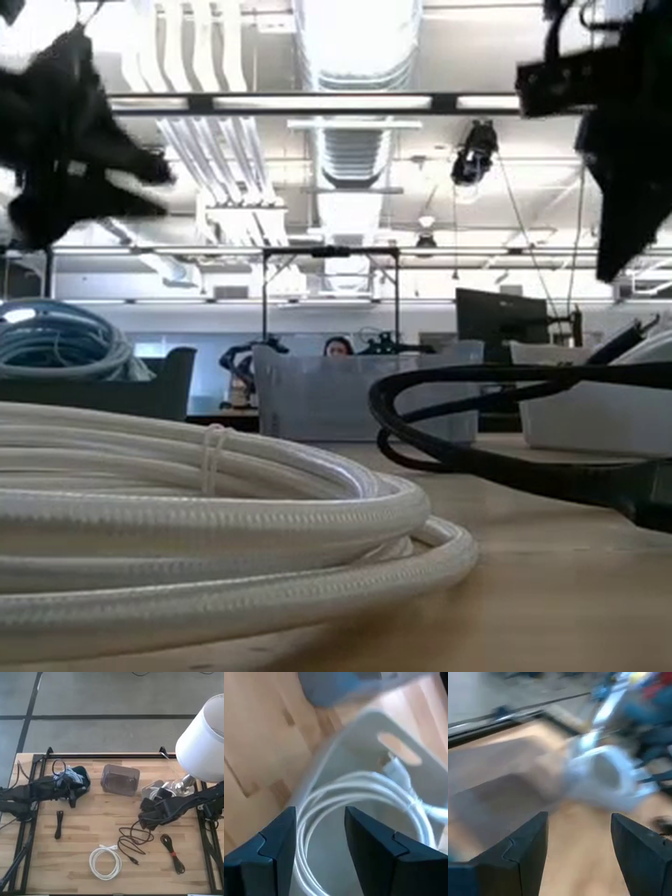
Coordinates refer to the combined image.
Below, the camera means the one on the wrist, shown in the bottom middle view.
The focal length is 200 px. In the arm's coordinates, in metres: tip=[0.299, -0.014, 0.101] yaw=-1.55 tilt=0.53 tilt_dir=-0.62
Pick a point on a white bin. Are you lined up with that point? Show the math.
White bin: at (435, 780)
Spot straight below the gripper: (279, 806)
Offset right in the picture ≈ 0.155 m
Offset up in the picture ≈ 0.029 m
Picture right, in the arm's axes = (cos(yaw), sin(yaw)) = (cos(-1.55), sin(-1.55)) = (0.021, -1.000)
Picture up, in the arm's axes = (-sin(yaw), cos(yaw)) = (1.000, 0.021)
Move = offset right × picture right + offset up × picture up = 0.155 × (0.021, -1.000) + 0.029 × (1.000, 0.021) = (0.032, -0.154) m
Target = tip + move = (0.299, -0.014) + (0.032, -0.154) = (0.331, -0.168) m
Distance to move = √(0.032² + (-0.154)²) = 0.157 m
Lined up (within 0.02 m)? 0.157 ≥ 0.02, so no
